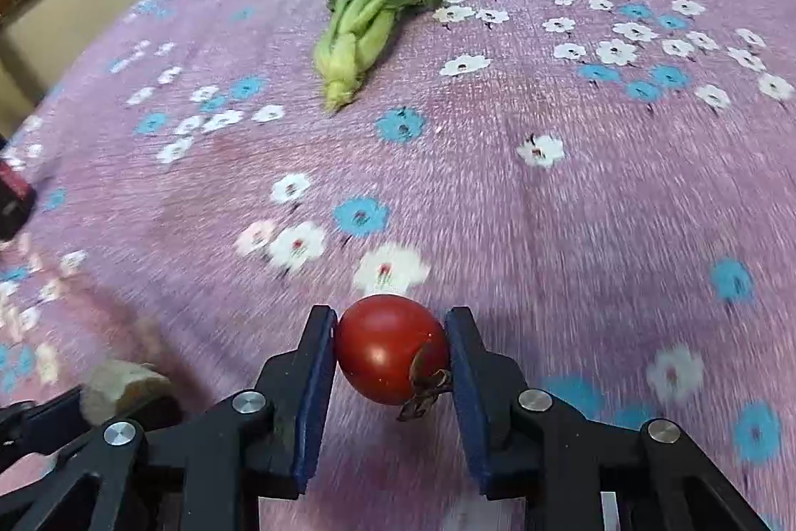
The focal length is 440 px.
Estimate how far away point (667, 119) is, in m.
0.174
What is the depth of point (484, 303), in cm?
14.5
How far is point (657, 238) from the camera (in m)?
0.142
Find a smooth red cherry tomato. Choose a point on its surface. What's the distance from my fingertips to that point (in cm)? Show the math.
Where the fingertips would meet: at (391, 326), depth ≈ 12.9 cm
Smooth red cherry tomato: at (382, 333), depth ≈ 10.9 cm
Forward = object depth - fingertip depth = 10.9 - 12.9 = -2.0 cm
Right of the fingertips ≈ -0.3 cm
Down from the fingertips ≈ -0.4 cm
Distance = √(forward² + right² + down²) = √((-2.0)² + (-0.3)² + (-0.4)²) = 2.1 cm
